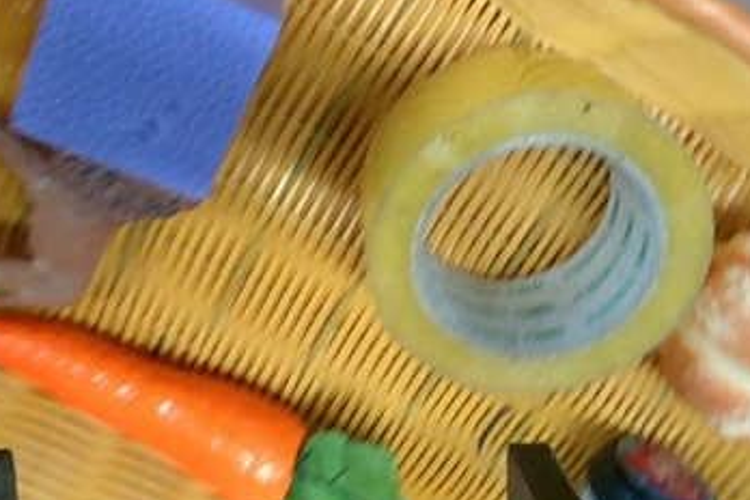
fingertips to the tape under 10 cm?
Nope

to reach the carrot do the jaws go right?
Nope

please estimate depth for the cube
Answer in a sentence.
The distance from the camera to the cube is 22.3 cm.

Along the gripper's pointing direction, how far is the fingertip plane from the carrot? Answer in a sentence.
Measured along the approach axis, the fingertips are short of the carrot by 14.9 cm.

gripper to the cube: go left or go right? Answer in a sentence.
The side of the gripper that the cube is on is the left.

